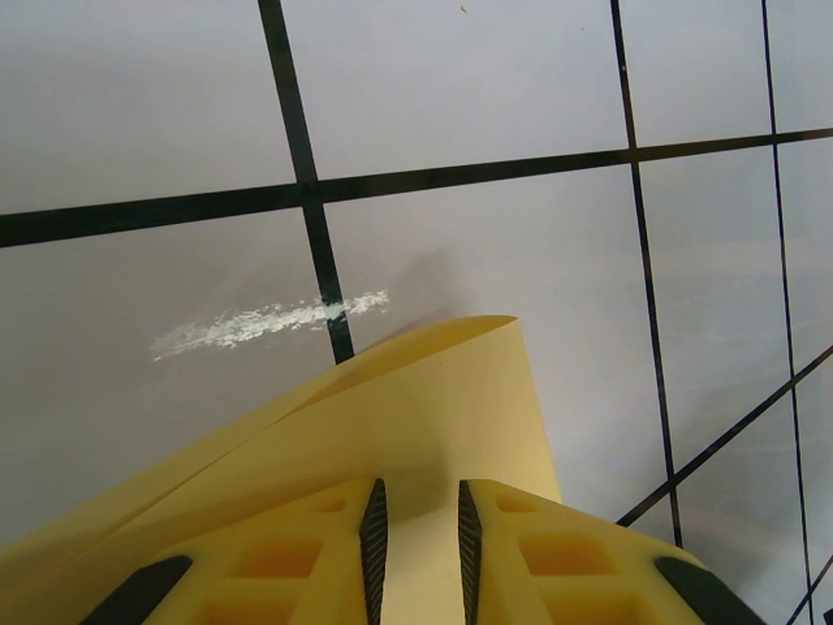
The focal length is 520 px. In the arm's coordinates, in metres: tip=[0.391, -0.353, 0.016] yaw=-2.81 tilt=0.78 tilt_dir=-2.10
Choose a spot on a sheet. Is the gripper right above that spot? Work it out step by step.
Sheet: at (430, 417)
Spot straight below the gripper: (404, 495)
Offset right in the image ≈ 0.005 m
Offset up in the image ≈ 0.015 m
Image right, in the arm's axes = (cos(yaw), sin(yaw)) = (cos(-2.81), sin(-2.81)) = (-0.946, -0.326)
Image up, in the arm's axes = (-sin(yaw), cos(yaw)) = (0.326, -0.946)
Move = offset right * image right + offset up * image up = 0.005 * (-0.946, -0.326) + 0.015 * (0.326, -0.946) = (0.000, -0.016) m
New position = tip + move = (0.391, -0.353) + (0.000, -0.016) = (0.391, -0.369) m
Distance to move = sqrt(0.000^2 + (-0.016)^2) = 0.016 m
Lined up (within 0.02 m)? 0.016 < 0.02, so yes
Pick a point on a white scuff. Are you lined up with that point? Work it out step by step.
White scuff: at (267, 324)
Spot straight below the gripper: (404, 495)
Offset right in the image ≈ -0.027 m
Offset up in the image ≈ 0.033 m
Image right, in the arm's axes = (cos(yaw), sin(yaw)) = (cos(-2.81), sin(-2.81)) = (-0.946, -0.326)
Image up, in the arm's axes = (-sin(yaw), cos(yaw)) = (0.326, -0.946)
Move = offset right * image right + offset up * image up = -0.027 * (-0.946, -0.326) + 0.033 * (0.326, -0.946) = (0.036, -0.022) m
New position = tip + move = (0.391, -0.353) + (0.036, -0.022) = (0.427, -0.375) m
Distance to move = sqrt(0.036^2 + (-0.022)^2) = 0.042 m
Lined up (within 0.02 m)? 0.042 >= 0.02, so no
